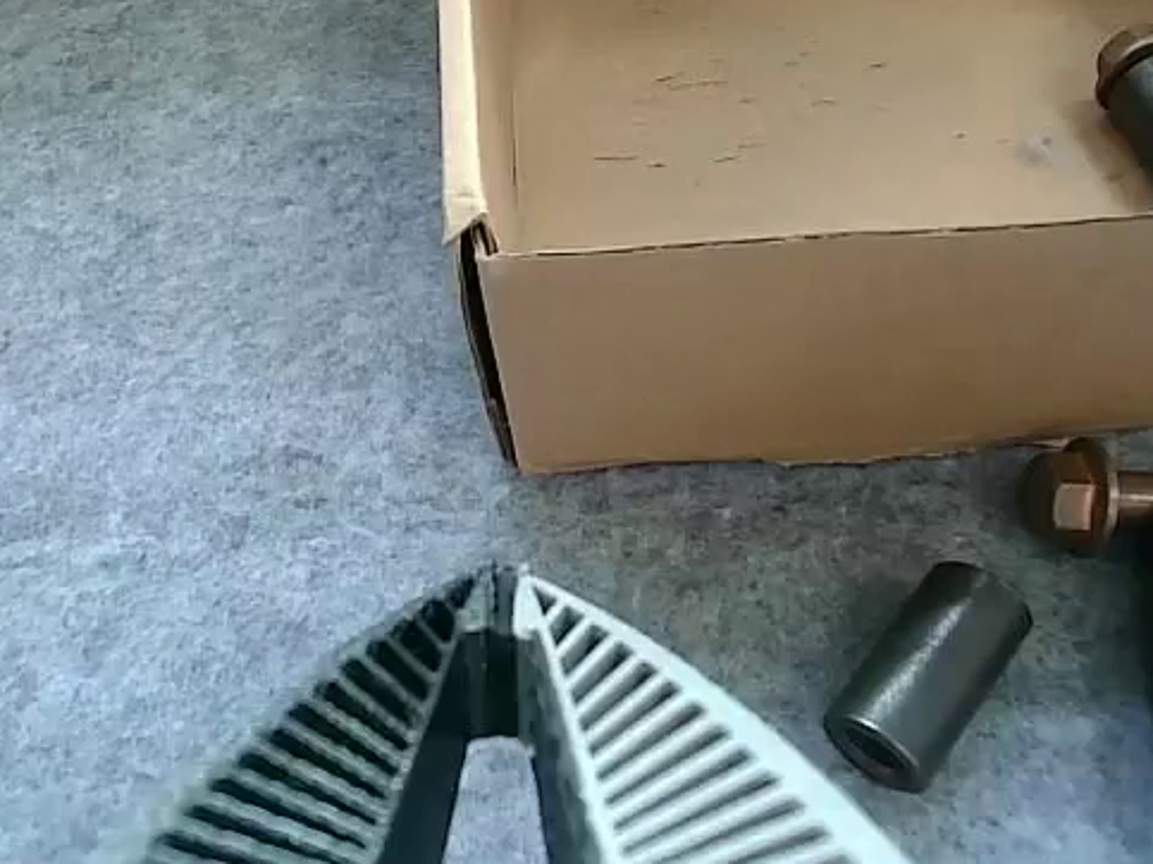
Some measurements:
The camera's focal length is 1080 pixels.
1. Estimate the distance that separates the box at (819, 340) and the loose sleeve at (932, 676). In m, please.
0.055
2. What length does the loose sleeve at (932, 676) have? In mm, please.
38
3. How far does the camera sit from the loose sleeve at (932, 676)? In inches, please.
6.6
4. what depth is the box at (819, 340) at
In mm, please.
173
